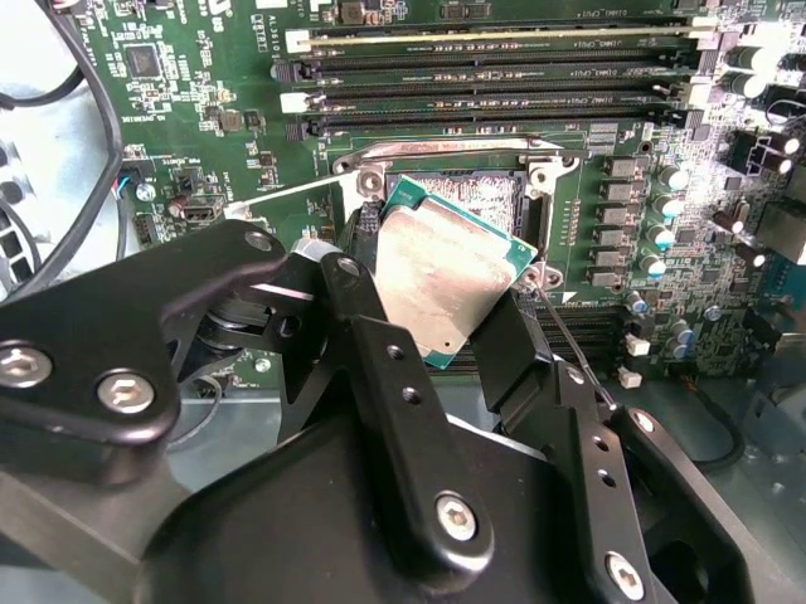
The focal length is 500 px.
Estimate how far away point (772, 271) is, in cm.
23.1
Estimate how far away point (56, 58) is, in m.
0.195
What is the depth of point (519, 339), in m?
0.139
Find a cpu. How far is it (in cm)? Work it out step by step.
Position in the image: (443, 281)
Edges: (377, 247), (490, 310)
Span in the image = sqrt((490 - 377)**2 + (310 - 247)**2) = 129 px
True span ~ 4.0 cm
Depth = focal length * true span / span in the image = 500 * 4.0 / 129 = 15.5 cm
